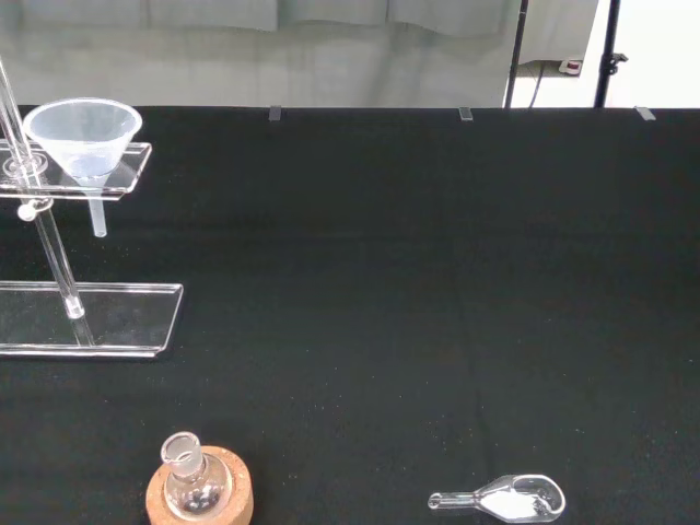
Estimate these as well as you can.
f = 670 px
Q1. How far does the funnel at [83, 136] lie from the point of view of this shot, in millimeters? Format: JSON
A1. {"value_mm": 574}

Q2. what is distance of the stand at [89, 317] to the camera
I need it in millimeters. Format: JSON
A2. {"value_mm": 685}

Q3. Say which is nearer to the lens: the point at [413, 418] or the point at [218, 464]. Format: JSON
A3. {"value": "point at [218, 464]"}

Q4. Measure the straight-line distance from the stand at [89, 317] to the funnel at [83, 136]. I need it in millimeters. Format: JSON
A4. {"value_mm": 202}

Q5. From this vantage point, how far off is the point at [325, 375], in millimeters? Format: JSON
A5. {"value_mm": 640}

Q6. What's the camera depth reading for the point at [6, 168], in millimeters? Format: JSON
A6. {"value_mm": 559}

Q7. For the point at [286, 307] and the point at [290, 207], whose distance to the camera is larger? Format: JSON
A7. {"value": "point at [290, 207]"}

Q8. Give me the depth of the point at [348, 343]. I need it in millimeters. Format: JSON
A8. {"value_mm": 672}

